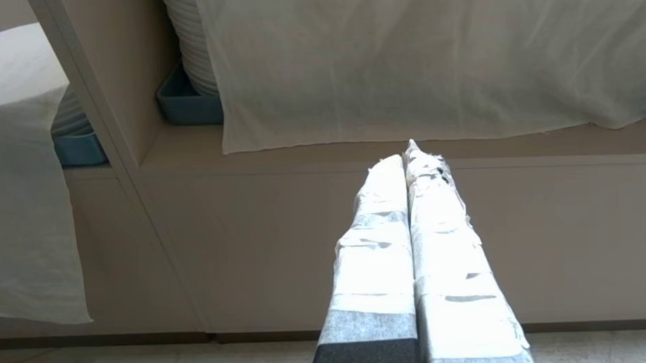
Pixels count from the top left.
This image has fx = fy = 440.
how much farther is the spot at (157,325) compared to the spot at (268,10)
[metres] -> ~0.25 m.
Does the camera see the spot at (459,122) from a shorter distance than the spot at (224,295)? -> Yes.
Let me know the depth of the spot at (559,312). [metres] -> ~0.66 m.
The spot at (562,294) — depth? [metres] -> ~0.63 m.
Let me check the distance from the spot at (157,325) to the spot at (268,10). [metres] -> ~0.53 m.
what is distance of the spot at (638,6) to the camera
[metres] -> ~0.45 m.
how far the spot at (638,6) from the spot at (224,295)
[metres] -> ~0.65 m.
